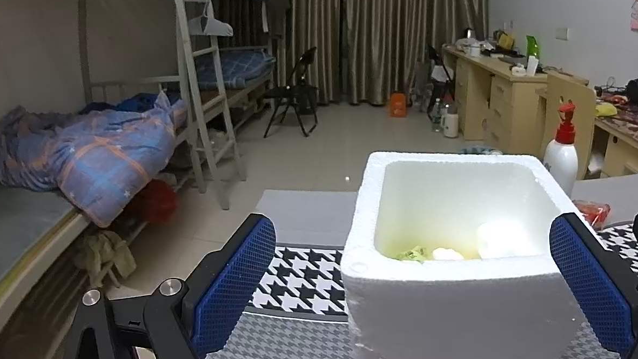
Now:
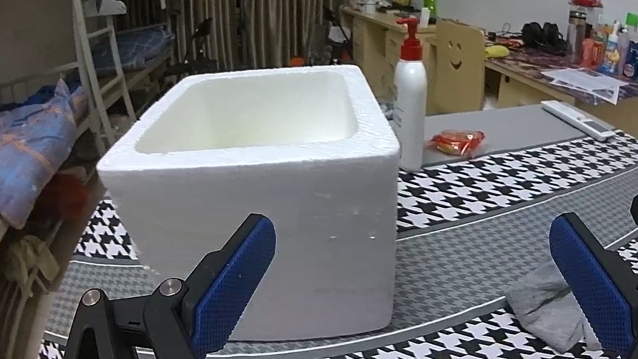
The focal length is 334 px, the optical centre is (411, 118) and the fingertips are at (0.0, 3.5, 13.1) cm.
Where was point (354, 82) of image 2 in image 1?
[545, 179]
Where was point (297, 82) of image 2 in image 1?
[486, 171]
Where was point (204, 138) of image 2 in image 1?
[399, 222]
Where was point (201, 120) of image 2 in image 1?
[396, 203]
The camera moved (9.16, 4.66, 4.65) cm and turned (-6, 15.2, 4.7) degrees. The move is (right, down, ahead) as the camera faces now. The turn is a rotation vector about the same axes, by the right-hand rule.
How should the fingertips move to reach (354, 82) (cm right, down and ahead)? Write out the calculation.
In image 1: (545, 179)
Lens distortion: too large to triangulate
Estimated depth: about 26.1 cm
Right of the camera = (x - centre x) * depth / focal length = (354 - 411) * 26.1 / 334 = -4.5 cm
Down from the camera = (y - centre y) * depth / focal length = (82 - 118) * 26.1 / 334 = -2.8 cm
Offset = (right, down, depth) - fingertips = (-4.5, -2.8, 26.1) - (0.0, 3.5, 13.1) = (-4.5, -6.3, 13.0) cm
Between the fingers? no
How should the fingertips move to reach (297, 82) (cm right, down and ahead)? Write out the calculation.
In image 1: (486, 171)
Lens distortion: too large to triangulate
Estimated depth: about 28.8 cm
Right of the camera: about -10.3 cm
Down from the camera: about -3.3 cm
Offset = (right, down, depth) - fingertips = (-10.3, -3.3, 28.8) - (0.0, 3.5, 13.1) = (-10.3, -6.8, 15.7) cm
Between the fingers? no
